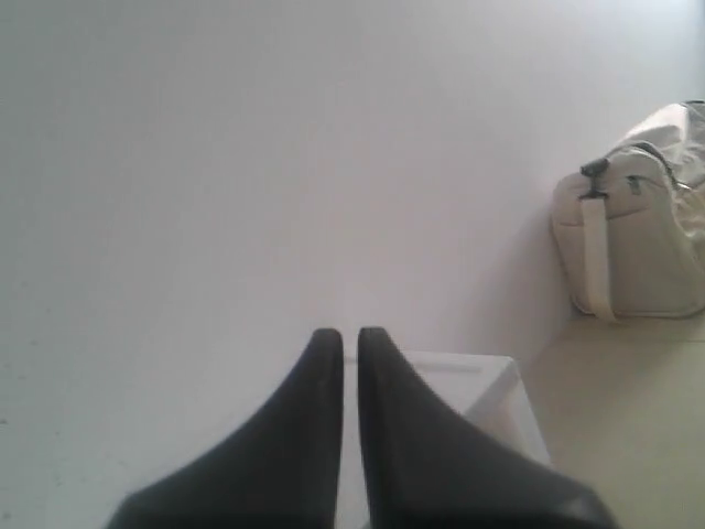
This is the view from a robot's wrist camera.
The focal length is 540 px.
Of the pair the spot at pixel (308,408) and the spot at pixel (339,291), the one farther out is the spot at pixel (339,291).
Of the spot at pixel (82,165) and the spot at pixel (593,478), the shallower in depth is the spot at pixel (82,165).
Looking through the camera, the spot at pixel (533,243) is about 97.6 cm away.
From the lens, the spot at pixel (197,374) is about 53.2 cm away.
